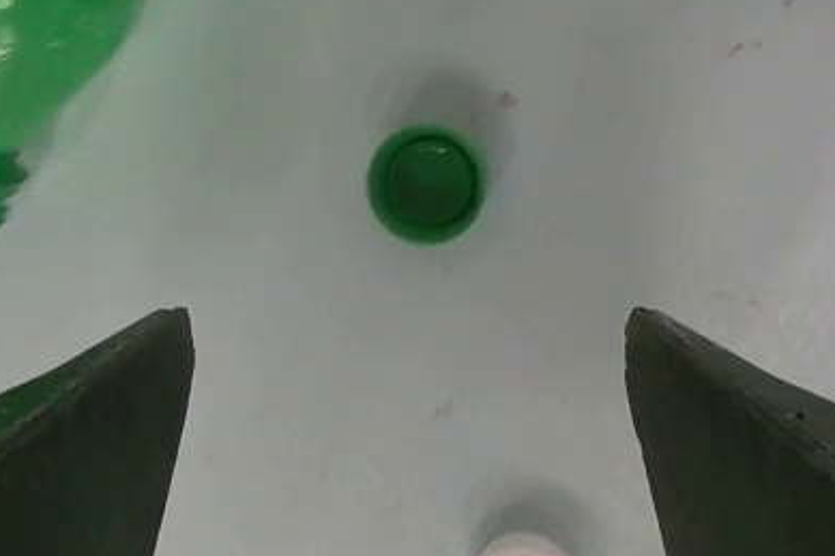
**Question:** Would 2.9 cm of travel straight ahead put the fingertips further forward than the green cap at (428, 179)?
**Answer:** no

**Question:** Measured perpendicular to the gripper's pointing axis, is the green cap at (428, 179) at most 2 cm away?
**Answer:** no

